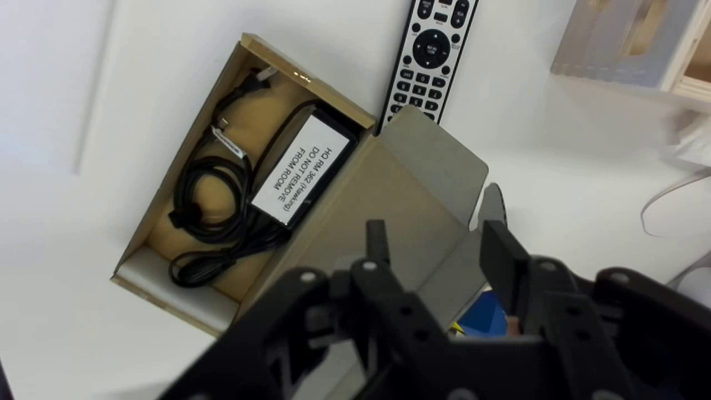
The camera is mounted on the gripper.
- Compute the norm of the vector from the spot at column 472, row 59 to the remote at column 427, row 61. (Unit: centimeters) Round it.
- Approximately 5 centimeters.
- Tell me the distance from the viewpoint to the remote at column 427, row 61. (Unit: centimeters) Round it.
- Approximately 33 centimeters.
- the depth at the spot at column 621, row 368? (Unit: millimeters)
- Approximately 77 millimeters.
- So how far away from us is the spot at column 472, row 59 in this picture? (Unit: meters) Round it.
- Approximately 0.35 meters.
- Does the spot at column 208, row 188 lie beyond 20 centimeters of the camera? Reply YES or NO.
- YES.
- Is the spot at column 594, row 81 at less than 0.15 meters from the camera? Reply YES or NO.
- NO.
